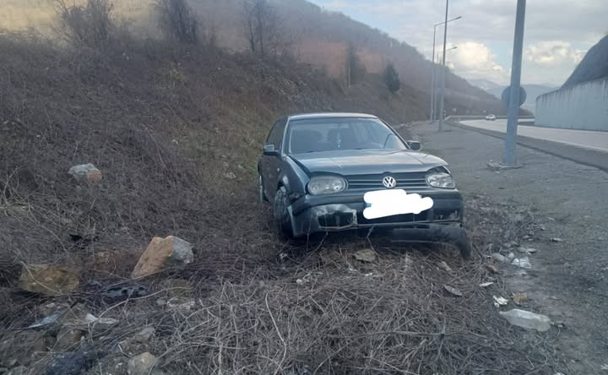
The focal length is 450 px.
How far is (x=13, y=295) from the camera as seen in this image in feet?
12.1

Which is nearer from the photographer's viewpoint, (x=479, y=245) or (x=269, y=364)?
(x=269, y=364)

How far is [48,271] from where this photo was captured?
3.80 meters

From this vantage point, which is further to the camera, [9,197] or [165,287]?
[9,197]

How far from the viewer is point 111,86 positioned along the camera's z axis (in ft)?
39.0

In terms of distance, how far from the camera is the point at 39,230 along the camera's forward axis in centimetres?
505

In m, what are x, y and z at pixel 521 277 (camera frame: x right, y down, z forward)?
(2.10, 0.87, 4.34)

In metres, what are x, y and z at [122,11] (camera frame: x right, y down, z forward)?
(-8.14, -7.87, 20.12)

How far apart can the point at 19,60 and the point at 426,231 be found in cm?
1052

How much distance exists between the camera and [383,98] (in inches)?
2108

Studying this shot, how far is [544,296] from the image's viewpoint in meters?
3.87

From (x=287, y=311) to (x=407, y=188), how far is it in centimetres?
166

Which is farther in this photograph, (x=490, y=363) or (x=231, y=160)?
(x=231, y=160)

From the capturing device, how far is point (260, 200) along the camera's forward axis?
772 centimetres

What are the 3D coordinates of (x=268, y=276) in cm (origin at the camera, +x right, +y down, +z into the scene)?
(-33, 81, 411)

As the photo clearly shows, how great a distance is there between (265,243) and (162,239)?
3.79ft

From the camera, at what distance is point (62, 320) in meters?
3.29

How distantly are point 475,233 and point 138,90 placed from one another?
10324mm

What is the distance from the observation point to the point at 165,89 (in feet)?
45.6

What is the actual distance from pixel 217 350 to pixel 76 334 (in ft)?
3.38

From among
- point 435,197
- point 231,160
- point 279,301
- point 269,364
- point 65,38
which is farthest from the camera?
point 65,38

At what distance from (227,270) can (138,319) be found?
1.07 metres

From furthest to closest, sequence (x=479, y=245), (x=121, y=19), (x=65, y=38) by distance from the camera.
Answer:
1. (x=121, y=19)
2. (x=65, y=38)
3. (x=479, y=245)
